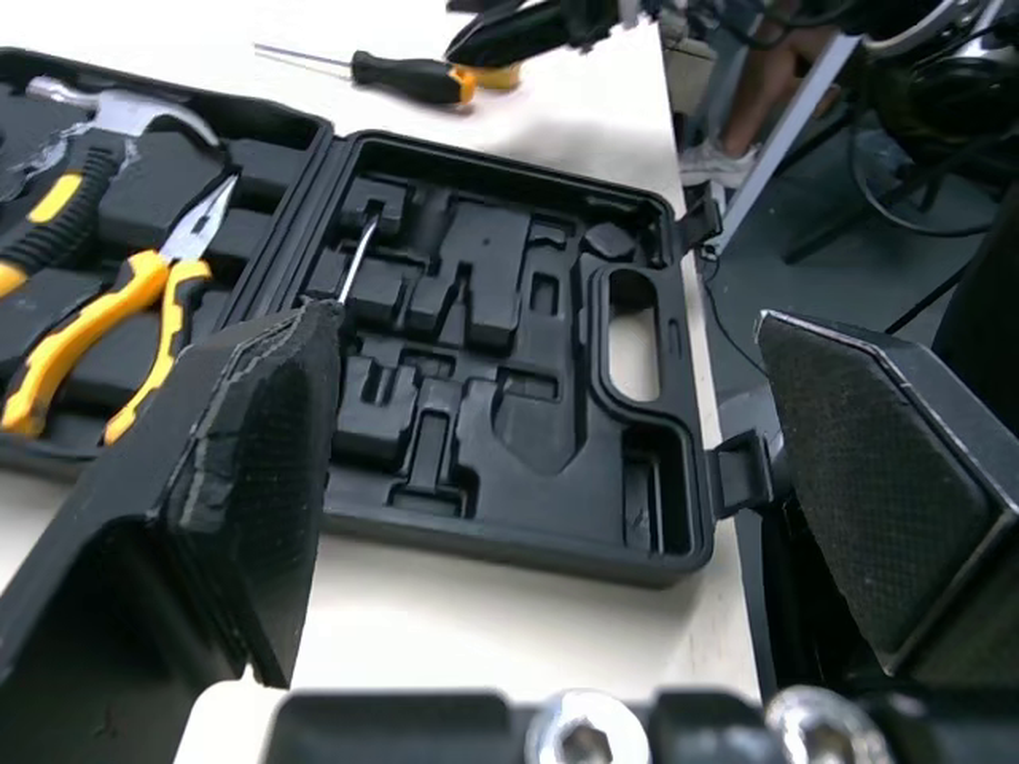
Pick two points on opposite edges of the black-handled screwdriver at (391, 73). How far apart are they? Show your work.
True span ≈ 16.1 cm
Edges: (254, 46), (473, 90)
Span in pixels = √((473 − 254)² + (90 − 46)²) = 223 px
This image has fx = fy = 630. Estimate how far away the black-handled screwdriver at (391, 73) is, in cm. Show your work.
Depth = focal length × true span ÷ span in pixels = 630 × 16.1 ÷ 223 = 45.5 cm
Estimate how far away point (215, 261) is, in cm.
28.6
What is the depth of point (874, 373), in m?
0.07
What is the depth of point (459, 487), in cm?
25.3
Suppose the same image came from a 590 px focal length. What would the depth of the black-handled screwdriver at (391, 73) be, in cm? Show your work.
Depth = focal length × true span ÷ span in pixels = 590 × 16.1 ÷ 223 = 42.6 cm
